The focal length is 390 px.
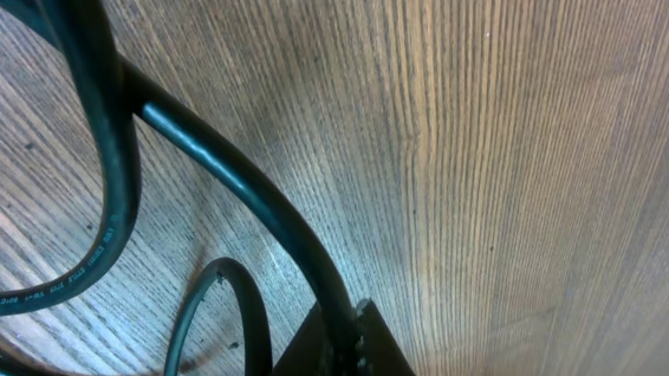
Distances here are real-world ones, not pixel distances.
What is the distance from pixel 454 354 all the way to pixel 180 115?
0.24 meters

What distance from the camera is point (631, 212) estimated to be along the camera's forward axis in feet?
0.68

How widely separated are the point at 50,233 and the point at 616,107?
21.5cm

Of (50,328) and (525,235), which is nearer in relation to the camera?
(50,328)

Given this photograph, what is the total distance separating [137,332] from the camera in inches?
6.12

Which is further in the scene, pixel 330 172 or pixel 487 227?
pixel 487 227

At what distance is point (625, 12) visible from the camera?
129 millimetres

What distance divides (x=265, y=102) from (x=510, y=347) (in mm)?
250

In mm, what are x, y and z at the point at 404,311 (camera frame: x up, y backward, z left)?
(-64, -200, -37)

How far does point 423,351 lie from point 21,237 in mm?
205

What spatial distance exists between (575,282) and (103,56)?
0.27 metres

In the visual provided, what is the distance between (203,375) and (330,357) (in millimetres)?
139

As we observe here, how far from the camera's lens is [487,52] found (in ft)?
0.41

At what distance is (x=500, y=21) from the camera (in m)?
0.12

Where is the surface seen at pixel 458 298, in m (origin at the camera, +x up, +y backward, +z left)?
(-0.060, -0.208, -0.068)

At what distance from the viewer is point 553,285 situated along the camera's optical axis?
0.23 metres

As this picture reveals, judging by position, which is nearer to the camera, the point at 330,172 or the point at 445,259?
the point at 330,172

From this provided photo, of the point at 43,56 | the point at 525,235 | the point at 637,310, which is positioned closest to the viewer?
the point at 43,56

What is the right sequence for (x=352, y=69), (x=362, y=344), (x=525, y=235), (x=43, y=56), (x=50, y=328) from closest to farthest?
(x=362, y=344)
(x=43, y=56)
(x=352, y=69)
(x=50, y=328)
(x=525, y=235)

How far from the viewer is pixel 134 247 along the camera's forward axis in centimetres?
13.1

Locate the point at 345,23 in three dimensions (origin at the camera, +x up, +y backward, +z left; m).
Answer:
(0.046, -0.107, -0.003)

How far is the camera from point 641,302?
28.8cm

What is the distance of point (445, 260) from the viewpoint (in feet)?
0.60
